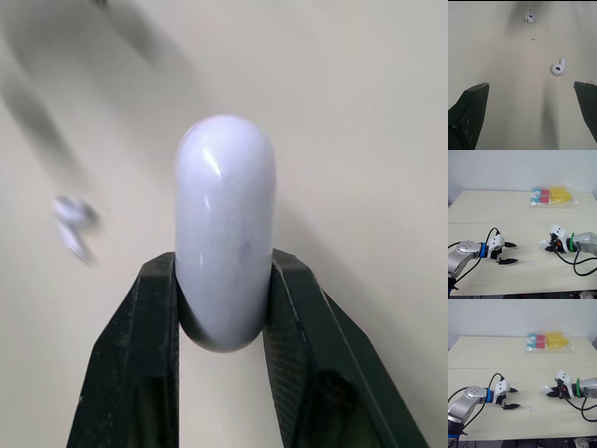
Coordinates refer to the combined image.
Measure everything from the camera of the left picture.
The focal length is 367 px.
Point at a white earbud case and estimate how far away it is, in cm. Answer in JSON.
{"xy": [224, 214], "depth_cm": 7.1}
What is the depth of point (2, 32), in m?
0.24
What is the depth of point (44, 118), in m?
0.21
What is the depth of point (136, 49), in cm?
21.7
